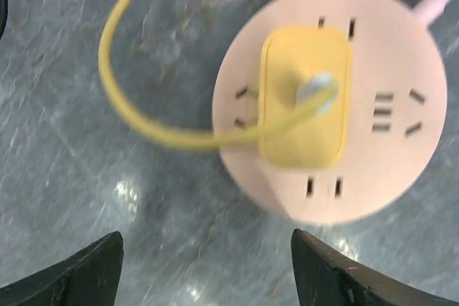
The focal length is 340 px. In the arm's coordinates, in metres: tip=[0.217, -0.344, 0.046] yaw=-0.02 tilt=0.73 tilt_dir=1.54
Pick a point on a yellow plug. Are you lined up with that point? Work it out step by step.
Yellow plug: at (297, 53)
Where the gripper would land if lowered vertically: (207, 222)
Offset right in the image ≈ 0.027 m
Offset up in the image ≈ 0.067 m
Image right, in the arm's axes = (cos(yaw), sin(yaw)) = (cos(-0.02), sin(-0.02)) = (1.000, -0.020)
Image up, in the arm's axes = (-sin(yaw), cos(yaw)) = (0.020, 1.000)
Move = offset right × image right + offset up × image up = 0.027 × (1.000, -0.020) + 0.067 × (0.020, 1.000) = (0.028, 0.066) m
Target = tip + move = (0.217, -0.344) + (0.028, 0.066) = (0.245, -0.278) m
Distance to move = √(0.028² + 0.066²) = 0.072 m
Lined up (within 0.02 m)? 0.072 ≥ 0.02, so no
